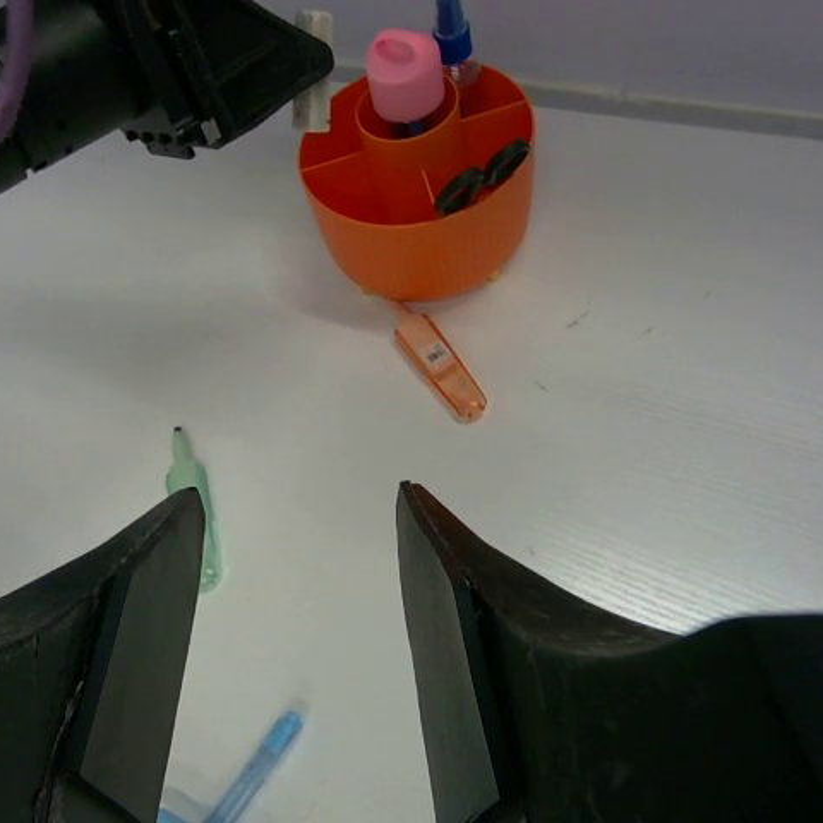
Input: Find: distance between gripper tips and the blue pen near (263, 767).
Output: Around 26.8 centimeters
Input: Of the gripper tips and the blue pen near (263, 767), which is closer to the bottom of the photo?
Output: The blue pen near (263, 767)
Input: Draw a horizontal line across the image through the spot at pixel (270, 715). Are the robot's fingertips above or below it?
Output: Above
